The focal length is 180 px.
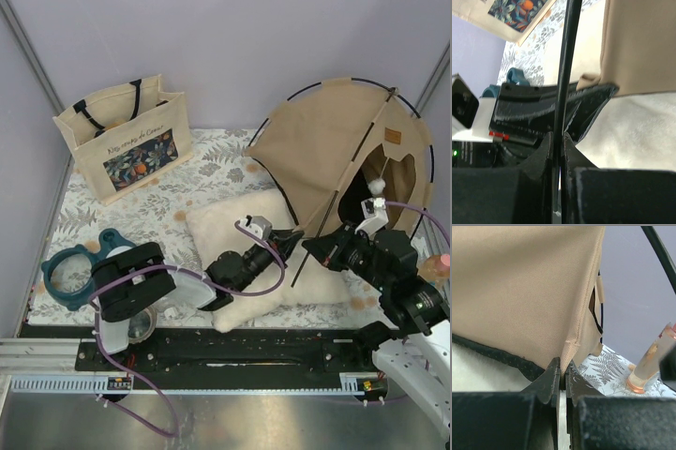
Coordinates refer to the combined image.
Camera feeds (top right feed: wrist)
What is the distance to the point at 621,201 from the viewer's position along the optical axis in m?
0.030

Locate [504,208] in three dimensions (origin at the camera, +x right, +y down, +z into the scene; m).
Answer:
(-0.011, 0.018, 0.034)

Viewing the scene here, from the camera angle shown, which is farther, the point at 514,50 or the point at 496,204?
the point at 514,50

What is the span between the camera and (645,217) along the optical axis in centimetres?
2.9

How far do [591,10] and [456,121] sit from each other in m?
0.274

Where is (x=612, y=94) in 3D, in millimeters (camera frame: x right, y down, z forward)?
(46, -16, 177)

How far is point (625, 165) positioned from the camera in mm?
242

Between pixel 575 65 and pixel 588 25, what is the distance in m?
0.068

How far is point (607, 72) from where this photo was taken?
0.172 metres

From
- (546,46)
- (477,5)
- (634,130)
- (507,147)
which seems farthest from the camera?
(477,5)

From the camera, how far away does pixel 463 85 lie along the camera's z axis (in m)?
0.185

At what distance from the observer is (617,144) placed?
0.831 ft

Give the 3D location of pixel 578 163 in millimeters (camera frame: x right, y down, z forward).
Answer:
(7, 24, 84)

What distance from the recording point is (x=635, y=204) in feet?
0.099

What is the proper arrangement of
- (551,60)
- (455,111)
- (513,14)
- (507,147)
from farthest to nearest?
(513,14) → (551,60) → (507,147) → (455,111)

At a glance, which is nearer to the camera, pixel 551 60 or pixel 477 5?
pixel 551 60

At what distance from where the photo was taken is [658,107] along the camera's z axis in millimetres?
239

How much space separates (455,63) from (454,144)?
0.646 m

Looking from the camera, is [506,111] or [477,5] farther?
[477,5]

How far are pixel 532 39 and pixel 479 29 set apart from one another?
0.948ft

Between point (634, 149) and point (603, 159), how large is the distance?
46 mm

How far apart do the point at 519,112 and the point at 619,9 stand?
125 millimetres

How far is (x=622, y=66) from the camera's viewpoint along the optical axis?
173mm
